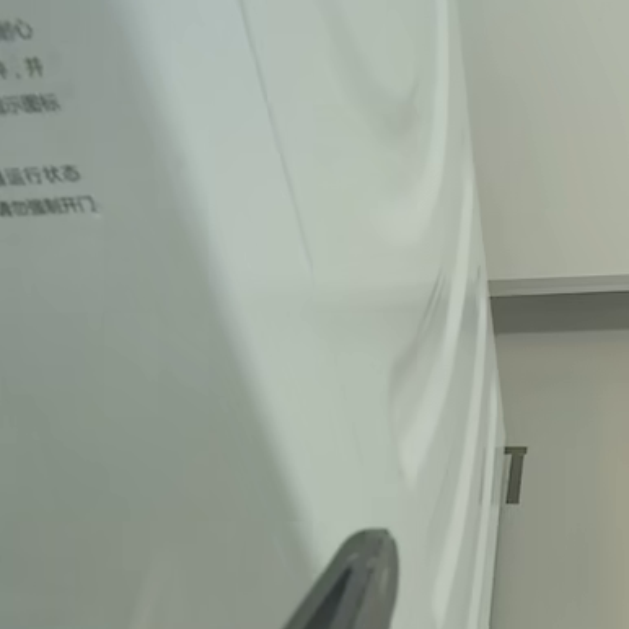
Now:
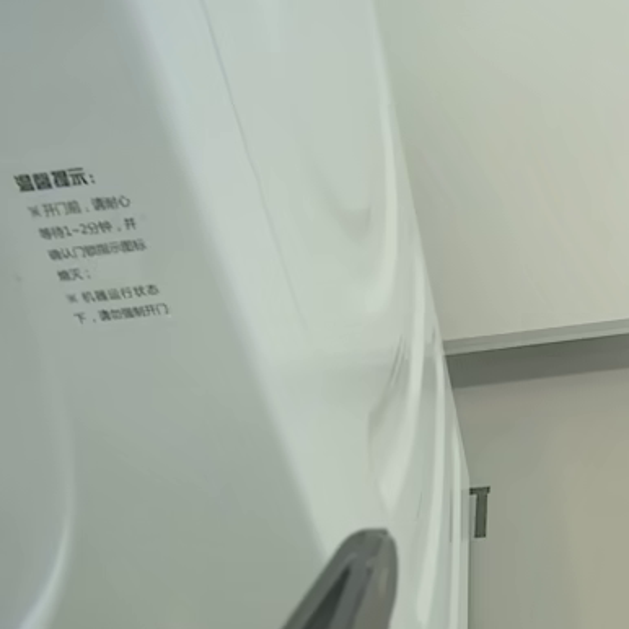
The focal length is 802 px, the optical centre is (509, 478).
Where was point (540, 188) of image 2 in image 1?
[609, 115]
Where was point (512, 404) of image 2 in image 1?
[559, 357]
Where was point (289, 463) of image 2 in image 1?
[267, 434]
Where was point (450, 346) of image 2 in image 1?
[496, 286]
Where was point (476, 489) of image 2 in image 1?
[511, 449]
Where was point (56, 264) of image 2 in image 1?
out of view
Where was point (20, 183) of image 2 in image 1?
out of view
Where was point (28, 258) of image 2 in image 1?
out of view
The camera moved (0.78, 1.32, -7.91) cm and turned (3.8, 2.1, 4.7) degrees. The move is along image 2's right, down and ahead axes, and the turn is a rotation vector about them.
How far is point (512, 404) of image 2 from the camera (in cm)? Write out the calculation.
Same point in image 1: (559, 357)
Lens distortion: small
Without the rotation = (559, 357) rotated by (-3.8, -2.1, -4.7) degrees = (521, 409)
Parallax in x = 521 - 512 = 9 px, too small to triangulate
Depth by eye: about 100.2 cm
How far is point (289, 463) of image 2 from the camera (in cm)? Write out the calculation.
Same point in image 1: (267, 434)
Lens distortion: small
Without the rotation = (267, 434) rotated by (-3.8, -2.1, -4.7) degrees = (234, 508)
Parallax in x = 234 - 289 = -55 px
Pixels from centre = 234 - 509 = -275 px
Depth = (focal length * move right - pixels from centre * move ahead) / parallax = (802 * 0.78 - (-275) * (-7.91)) / (-55) = (625.56 - 2175.25) / (-55) = -1549.69 / (-55) = 28.2 cm
